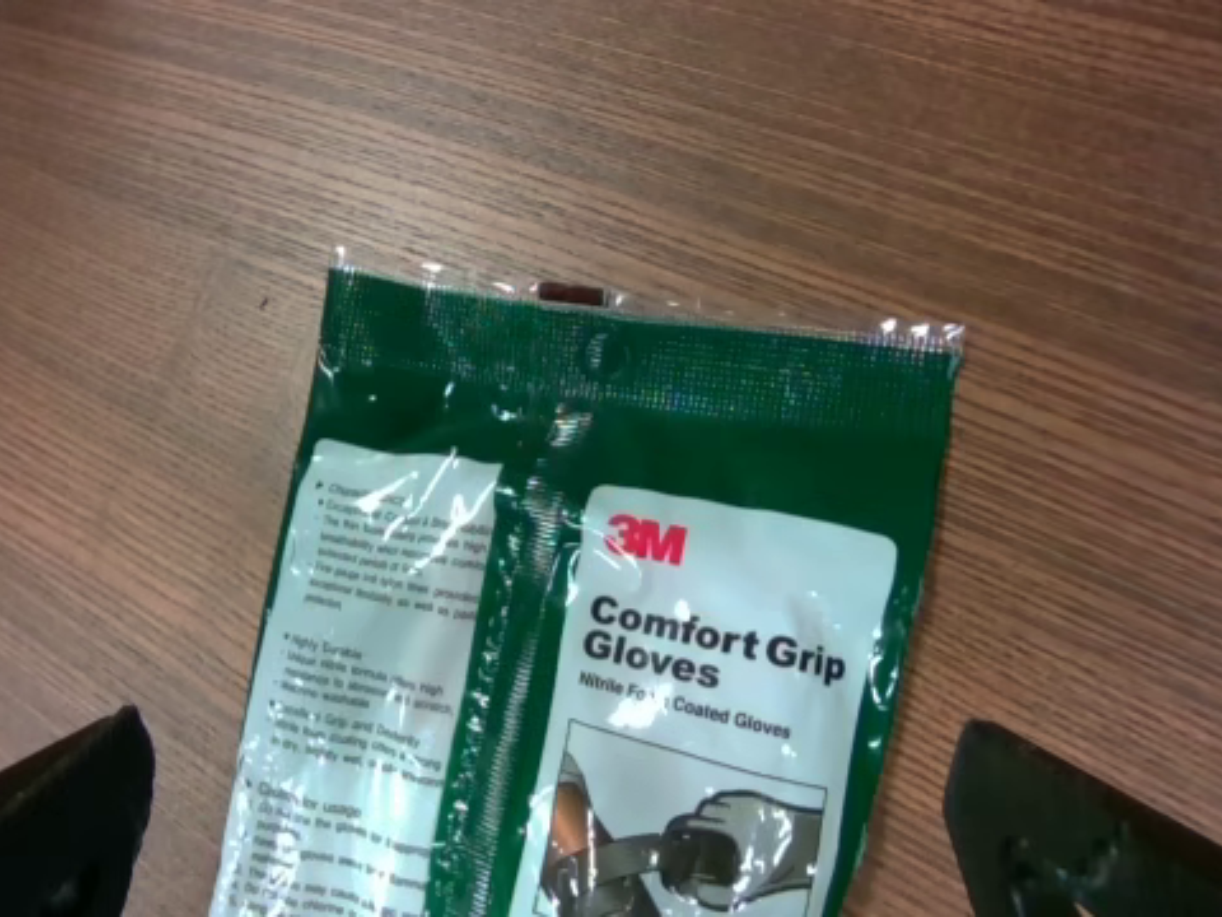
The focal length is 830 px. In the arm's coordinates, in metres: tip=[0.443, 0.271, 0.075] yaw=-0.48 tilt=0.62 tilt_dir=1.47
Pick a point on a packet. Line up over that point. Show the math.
Packet: at (612, 508)
Where the gripper would land: (640, 685)
Offset right in the picture ~ -0.006 m
Offset up in the picture ~ 0.035 m
Picture right, in the arm's axes = (cos(yaw), sin(yaw)) = (cos(-0.48), sin(-0.48)) = (0.887, -0.462)
Picture up, in the arm's axes = (-sin(yaw), cos(yaw)) = (0.462, 0.887)
Move = offset right * picture right + offset up * picture up = -0.006 * (0.887, -0.462) + 0.035 * (0.462, 0.887) = (0.011, 0.034) m
New position = tip + move = (0.443, 0.271) + (0.011, 0.034) = (0.454, 0.305) m
Length of the move = sqrt(0.011**2 + 0.034**2) = 0.036 m
Lined up before the move (within 0.02 m)? 0.036 >= 0.02, so no
